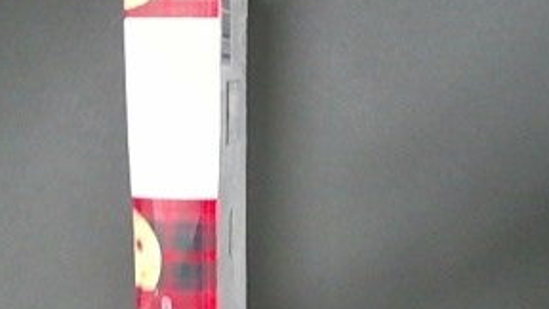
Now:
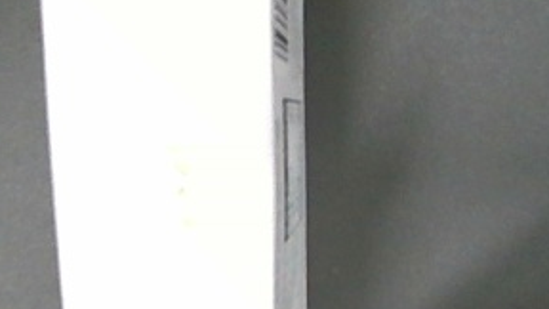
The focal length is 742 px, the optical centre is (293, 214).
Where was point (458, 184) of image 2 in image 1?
[330, 128]
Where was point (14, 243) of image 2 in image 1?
[84, 155]
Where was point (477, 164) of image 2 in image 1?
[341, 117]
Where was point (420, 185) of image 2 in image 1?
[310, 128]
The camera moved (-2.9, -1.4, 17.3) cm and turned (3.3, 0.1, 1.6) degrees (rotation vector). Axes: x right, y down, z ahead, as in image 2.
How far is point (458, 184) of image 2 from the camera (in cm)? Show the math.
In image 1: (330, 128)
Lens distortion: small
Without the rotation = (330, 128) rotated by (-3.3, -0.1, -1.6) degrees = (327, 170)
Disparity in x = 327 − 458 = -131 px
Pixels from centre = 327 − 293 = 34 px
Depth = (focal length × move right − pixels from centre × move ahead) ÷ disparity = (742 × (-2.9) − 34 × 17.3) ÷ (-131) = (-2151.8 − 588.2) ÷ (-131) = -2740 ÷ (-131) = 20.9 cm
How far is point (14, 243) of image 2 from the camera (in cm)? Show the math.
In image 1: (84, 155)
Lens distortion: small
Without the rotation = (84, 155) rotated by (-3.3, -0.1, -1.6) degrees = (82, 204)
Disparity in x = 82 − 14 = 68 px
Pixels from centre = 82 − 293 = -211 px
Depth = (focal length × move right − pixels from centre × move ahead) ÷ disparity = (742 × (-2.9) − (-211) × 17.3) ÷ 68 = (-2151.8 − (-3650.3)) ÷ 68 = 1498.5 ÷ 68 = 22.0 cm
